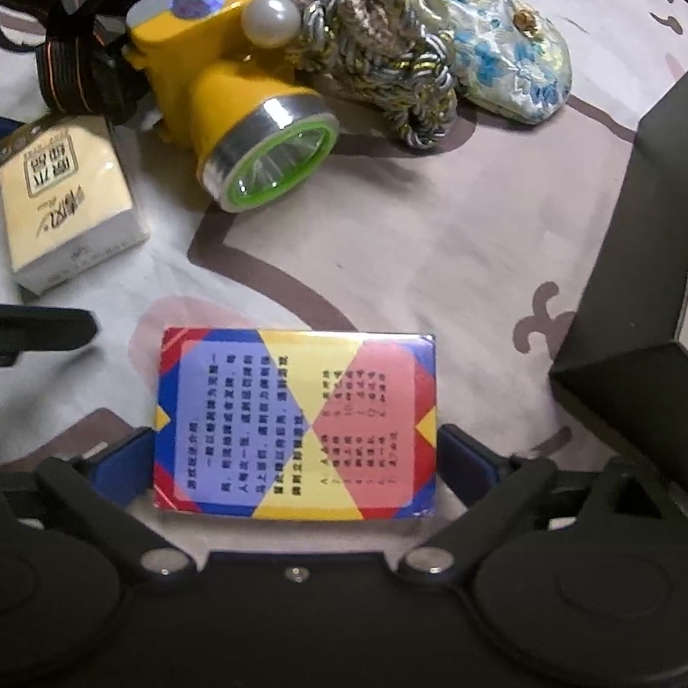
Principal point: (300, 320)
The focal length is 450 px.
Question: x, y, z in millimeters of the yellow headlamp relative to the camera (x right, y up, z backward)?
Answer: (-17, 63, -124)

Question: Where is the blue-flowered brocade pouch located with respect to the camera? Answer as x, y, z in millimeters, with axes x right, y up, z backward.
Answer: (90, 115, -161)

